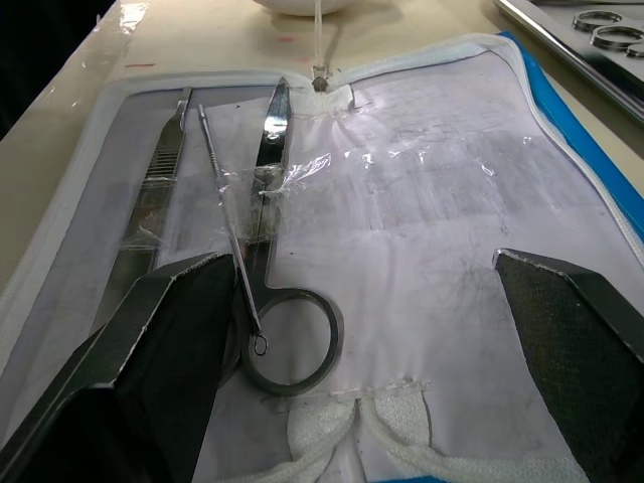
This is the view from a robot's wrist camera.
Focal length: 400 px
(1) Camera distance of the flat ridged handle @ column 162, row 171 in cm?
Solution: 13.5 centimetres
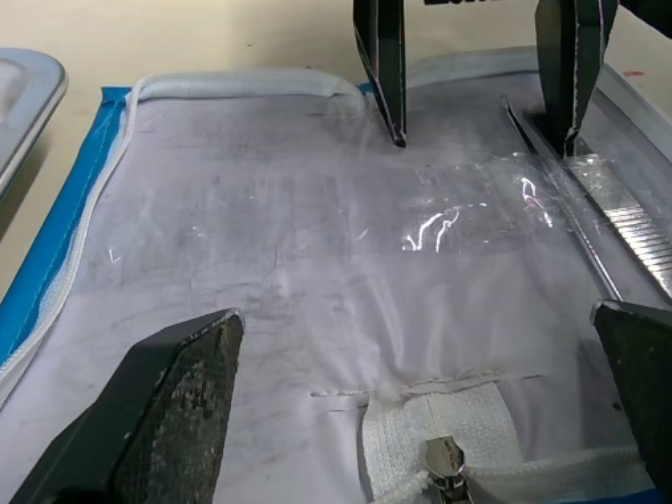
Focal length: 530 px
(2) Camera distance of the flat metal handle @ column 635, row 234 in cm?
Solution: 12.5 centimetres
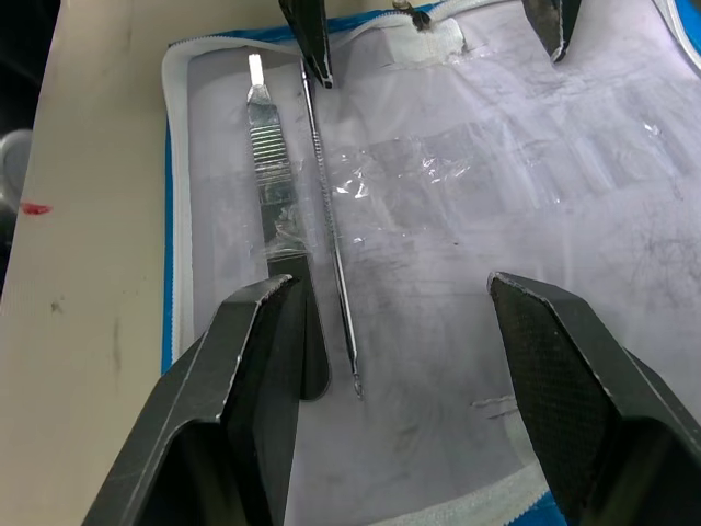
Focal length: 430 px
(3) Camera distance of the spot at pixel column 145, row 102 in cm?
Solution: 14.2 centimetres
